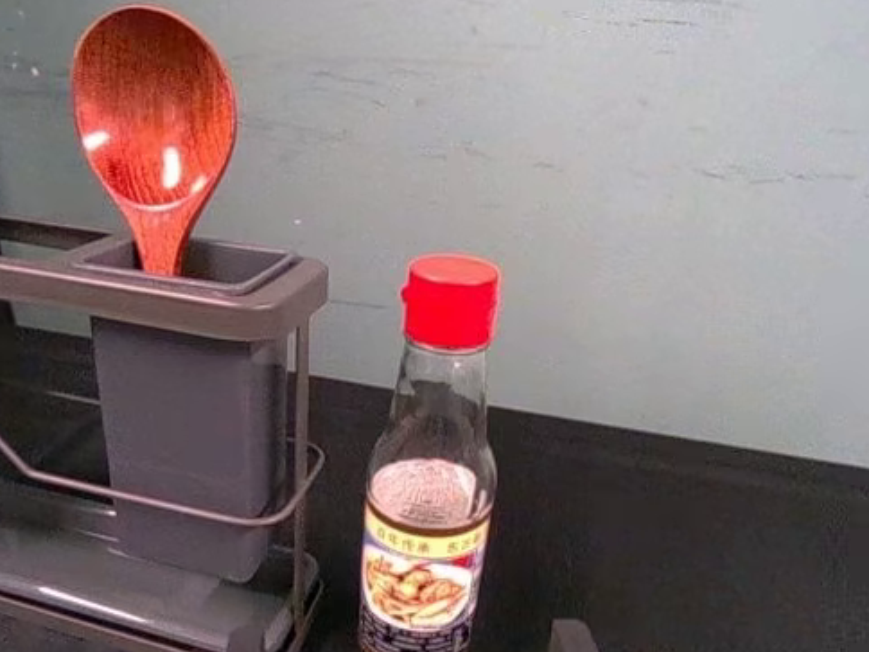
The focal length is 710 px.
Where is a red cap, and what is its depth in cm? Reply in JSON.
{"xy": [451, 293], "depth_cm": 21.2}
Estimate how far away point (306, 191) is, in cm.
79.7
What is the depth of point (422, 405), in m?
0.234
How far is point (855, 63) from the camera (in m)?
0.621
